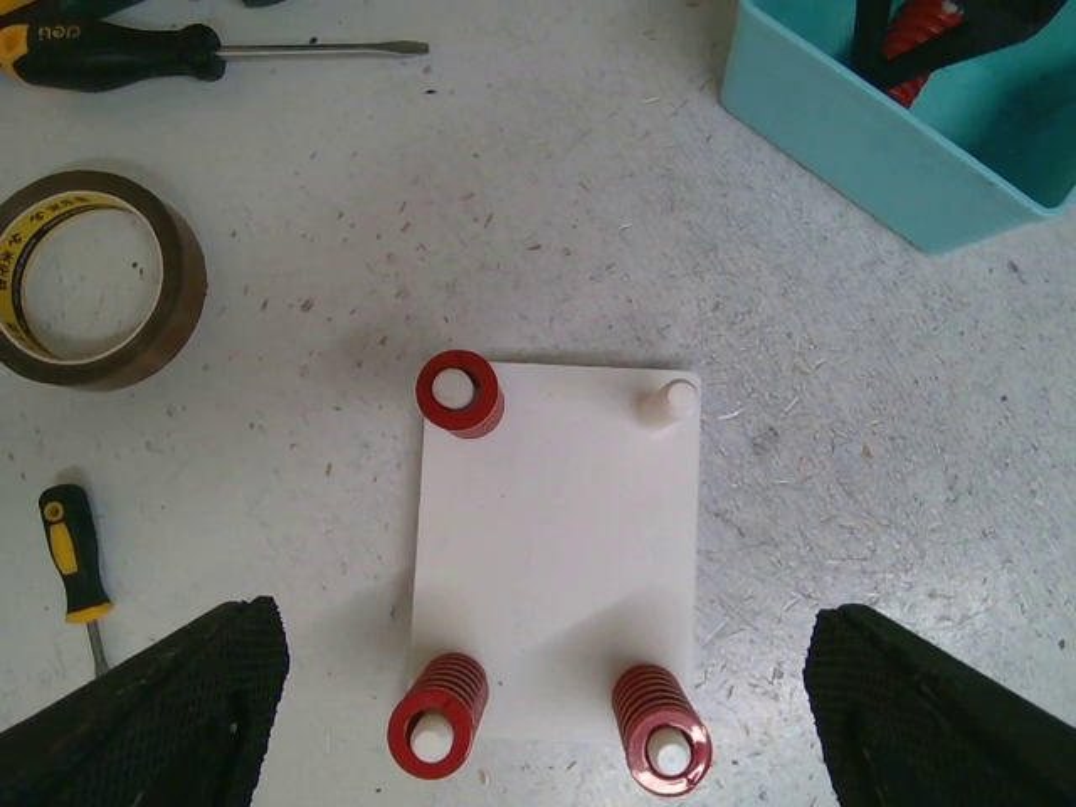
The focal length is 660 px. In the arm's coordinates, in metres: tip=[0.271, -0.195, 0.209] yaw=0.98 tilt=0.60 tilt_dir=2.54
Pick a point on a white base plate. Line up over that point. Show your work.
White base plate: pixel (555, 567)
Where the gripper would land: (557, 555)
Error right in the image ≈ -0.001 m
Error up in the image ≈ -0.006 m
Image right, in the arm's axes = (cos(yaw), sin(yaw)) = (cos(0.98), sin(0.98)) = (0.557, 0.830)
Image up, in the arm's axes = (-sin(yaw), cos(yaw)) = (-0.830, 0.557)
Move = error right * image right + error up * image up = -0.001 * (0.557, 0.830) + (-0.006) * (-0.830, 0.557) = (0.004, -0.004) m
Goal = tip + move = (0.271, -0.195) + (0.004, -0.004) = (0.275, -0.199) m
Distance to move = sqrt(0.004^2 + (-0.004)^2) = 0.006 m
Lined up to begin with (within 0.02 m)? 0.006 < 0.02, so yes
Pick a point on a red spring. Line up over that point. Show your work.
Red spring: pixel (659, 723)
Where the gripper would land: (557, 555)
Error right in the image ≈ 0.034 m
Error up in the image ≈ -0.053 m
Image right, in the arm's axes = (cos(yaw), sin(yaw)) = (cos(0.98), sin(0.98)) = (0.557, 0.830)
Image up, in the arm's axes = (-sin(yaw), cos(yaw)) = (-0.830, 0.557)
Move = error right * image right + error up * image up = 0.034 * (0.557, 0.830) + (-0.053) * (-0.830, 0.557) = (0.063, -0.001) m
Goal = tip + move = (0.271, -0.195) + (0.063, -0.001) = (0.334, -0.196) m
Distance to move = sqrt(0.063^2 + (-0.001)^2) = 0.063 m
Lined up to begin with (within 0.02 m)? 0.063 >= 0.02, so no
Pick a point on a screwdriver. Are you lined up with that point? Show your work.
Screwdriver: pixel (73, 54)
Where the gripper would land: (557, 555)
Error right in the image ≈ -0.219 m
Error up in the image ≈ 0.228 m
Image right, in the arm's axes = (cos(yaw), sin(yaw)) = (cos(0.98), sin(0.98)) = (0.557, 0.830)
Image up, in the arm's axes = (-sin(yaw), cos(yaw)) = (-0.830, 0.557)
Move = error right * image right + error up * image up = -0.219 * (0.557, 0.830) + 0.228 * (-0.830, 0.557) = (-0.311, -0.055) m
Goal = tip + move = (0.271, -0.195) + (-0.311, -0.055) = (-0.040, -0.250) m
Distance to move = sqrt((-0.311)^2 + (-0.055)^2) = 0.316 m
Lined up (within 0.02 m)? 0.316 >= 0.02, so no
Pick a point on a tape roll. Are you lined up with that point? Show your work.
Tape roll: pixel (69, 194)
Where the gripper would land: (557, 555)
Error right in the image ≈ -0.223 m
Error up in the image ≈ 0.166 m
Image right, in the arm's axes = (cos(yaw), sin(yaw)) = (cos(0.98), sin(0.98)) = (0.557, 0.830)
Image up, in the arm's axes = (-sin(yaw), cos(yaw)) = (-0.830, 0.557)
Move = error right * image right + error up * image up = -0.223 * (0.557, 0.830) + 0.166 * (-0.830, 0.557) = (-0.262, -0.093) m
Goal = tip + move = (0.271, -0.195) + (-0.262, -0.093) = (0.009, -0.288) m
Distance to move = sqrt((-0.262)^2 + (-0.093)^2) = 0.278 m
Lined up (within 0.02 m)? 0.278 >= 0.02, so no
